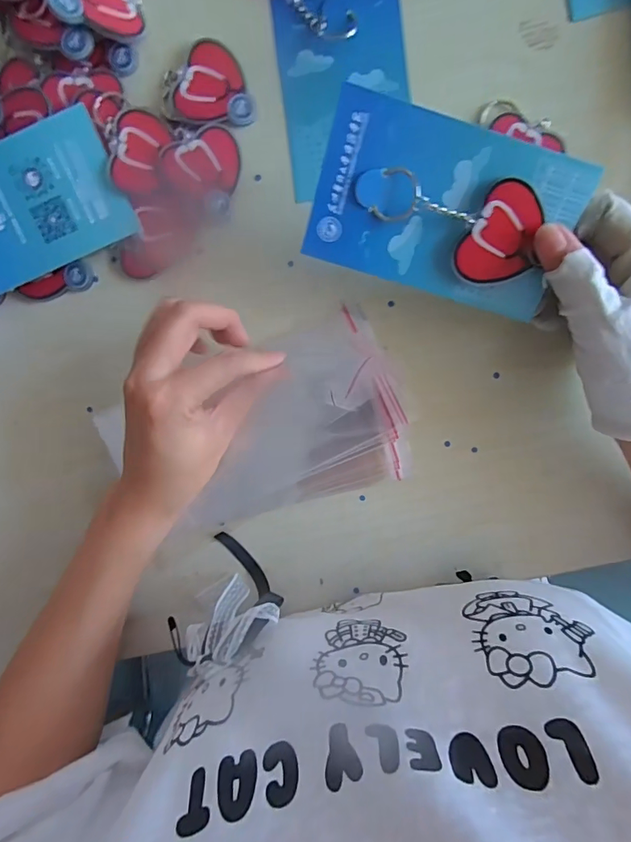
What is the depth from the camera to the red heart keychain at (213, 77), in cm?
28.1
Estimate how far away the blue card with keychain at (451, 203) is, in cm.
23.0
